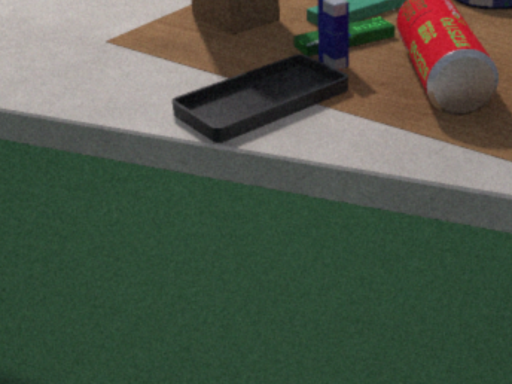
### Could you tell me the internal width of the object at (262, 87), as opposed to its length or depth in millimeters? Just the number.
58

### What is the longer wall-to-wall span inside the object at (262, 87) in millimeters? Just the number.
122

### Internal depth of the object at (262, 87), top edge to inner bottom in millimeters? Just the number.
9

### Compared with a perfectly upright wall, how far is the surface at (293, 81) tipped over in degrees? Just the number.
90

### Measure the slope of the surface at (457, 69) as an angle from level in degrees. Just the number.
90

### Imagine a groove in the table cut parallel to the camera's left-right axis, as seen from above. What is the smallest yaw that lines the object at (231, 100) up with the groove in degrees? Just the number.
37

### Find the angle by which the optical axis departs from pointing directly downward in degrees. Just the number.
56

